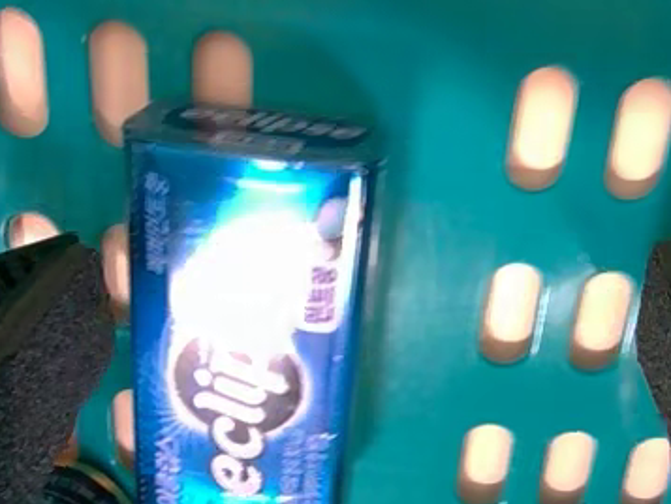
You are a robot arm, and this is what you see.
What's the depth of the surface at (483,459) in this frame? roughly 15.8 centimetres
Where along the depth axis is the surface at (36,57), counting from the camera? roughly 13.0 centimetres
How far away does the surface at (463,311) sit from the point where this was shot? roughly 14.3 centimetres
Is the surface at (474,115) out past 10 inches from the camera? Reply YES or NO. NO
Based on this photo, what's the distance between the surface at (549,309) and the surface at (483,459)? roughly 3.8 centimetres
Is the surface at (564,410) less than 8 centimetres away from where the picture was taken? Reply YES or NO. NO
